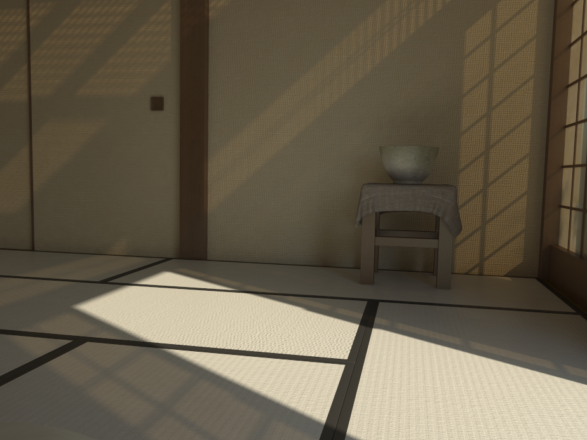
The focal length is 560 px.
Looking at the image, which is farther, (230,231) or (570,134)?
(230,231)

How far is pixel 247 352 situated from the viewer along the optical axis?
2.00m

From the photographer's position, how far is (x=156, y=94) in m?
4.19

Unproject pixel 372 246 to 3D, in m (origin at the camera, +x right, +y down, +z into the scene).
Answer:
(0.46, 0.15, 3.29)

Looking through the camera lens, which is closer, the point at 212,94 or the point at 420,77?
the point at 420,77

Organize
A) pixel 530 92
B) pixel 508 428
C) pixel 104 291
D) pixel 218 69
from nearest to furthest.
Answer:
1. pixel 508 428
2. pixel 104 291
3. pixel 530 92
4. pixel 218 69

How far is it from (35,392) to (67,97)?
325 cm

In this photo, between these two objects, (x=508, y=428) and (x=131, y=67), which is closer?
(x=508, y=428)

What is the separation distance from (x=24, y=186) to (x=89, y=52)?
1.19m

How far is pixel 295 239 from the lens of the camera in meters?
4.05

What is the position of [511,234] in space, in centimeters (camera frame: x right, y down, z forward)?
(145, 10, 375)

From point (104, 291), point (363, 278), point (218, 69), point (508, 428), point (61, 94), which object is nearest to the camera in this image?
point (508, 428)

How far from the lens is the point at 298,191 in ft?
13.2

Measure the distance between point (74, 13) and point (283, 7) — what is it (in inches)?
63.8

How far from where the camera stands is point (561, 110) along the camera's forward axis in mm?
3565

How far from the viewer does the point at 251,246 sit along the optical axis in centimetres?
412

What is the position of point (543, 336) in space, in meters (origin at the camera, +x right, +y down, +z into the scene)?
(1.02, 0.47, 2.30)

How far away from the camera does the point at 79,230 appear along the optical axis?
440 cm

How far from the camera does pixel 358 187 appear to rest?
393 centimetres

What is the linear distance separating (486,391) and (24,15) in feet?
14.3

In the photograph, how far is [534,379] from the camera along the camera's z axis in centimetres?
180

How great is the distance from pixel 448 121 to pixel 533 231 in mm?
916

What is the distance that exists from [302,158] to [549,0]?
1.88m
